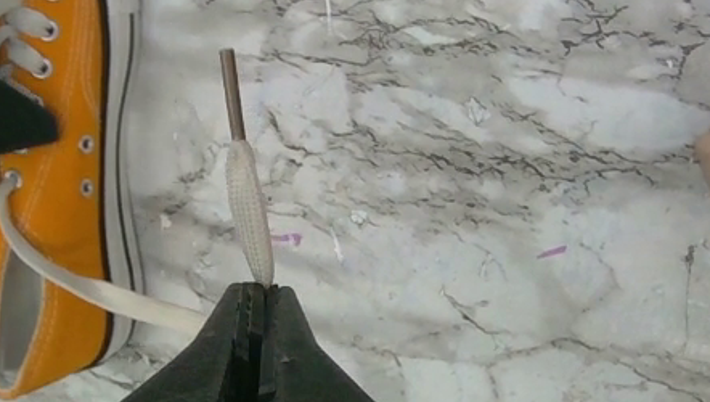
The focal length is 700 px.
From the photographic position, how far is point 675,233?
281mm

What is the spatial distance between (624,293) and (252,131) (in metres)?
0.174

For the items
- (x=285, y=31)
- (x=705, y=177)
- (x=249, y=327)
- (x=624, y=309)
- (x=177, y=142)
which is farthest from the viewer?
(x=177, y=142)

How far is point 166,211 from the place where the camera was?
345mm

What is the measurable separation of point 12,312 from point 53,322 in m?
0.023

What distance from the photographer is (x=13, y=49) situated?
0.975 ft

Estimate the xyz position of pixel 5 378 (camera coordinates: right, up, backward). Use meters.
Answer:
(-0.164, -0.083, -0.312)

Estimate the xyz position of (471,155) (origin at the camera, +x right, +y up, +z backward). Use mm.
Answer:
(48, 19, -298)

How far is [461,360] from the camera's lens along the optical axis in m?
0.313

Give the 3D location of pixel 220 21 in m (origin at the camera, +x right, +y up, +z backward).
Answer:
(-0.063, 0.083, -0.321)

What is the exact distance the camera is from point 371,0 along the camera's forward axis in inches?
11.81

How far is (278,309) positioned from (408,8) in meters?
0.202

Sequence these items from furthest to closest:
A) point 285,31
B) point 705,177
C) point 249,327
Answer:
point 285,31, point 705,177, point 249,327

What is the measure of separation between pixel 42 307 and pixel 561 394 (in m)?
0.230

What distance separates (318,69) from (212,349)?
22.5 cm

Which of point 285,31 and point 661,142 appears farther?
point 285,31

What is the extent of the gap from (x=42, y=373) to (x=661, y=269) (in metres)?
0.272

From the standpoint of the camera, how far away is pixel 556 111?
28.6cm

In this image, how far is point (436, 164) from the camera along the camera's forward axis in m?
0.303

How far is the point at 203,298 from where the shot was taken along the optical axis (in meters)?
0.346

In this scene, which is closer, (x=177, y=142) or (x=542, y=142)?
(x=542, y=142)

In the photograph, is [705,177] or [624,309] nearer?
[705,177]

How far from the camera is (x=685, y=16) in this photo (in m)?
0.269
